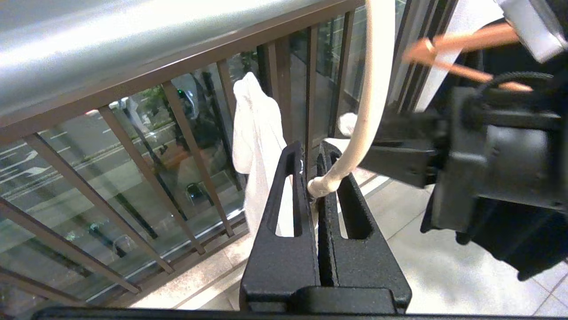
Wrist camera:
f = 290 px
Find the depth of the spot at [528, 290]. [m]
1.179
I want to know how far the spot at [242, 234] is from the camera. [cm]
115.1
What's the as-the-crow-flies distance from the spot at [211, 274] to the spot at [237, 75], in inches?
29.3
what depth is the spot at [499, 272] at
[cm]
123.2
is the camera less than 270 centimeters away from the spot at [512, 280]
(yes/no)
Yes.
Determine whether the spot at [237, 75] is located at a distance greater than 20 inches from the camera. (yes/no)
Yes.
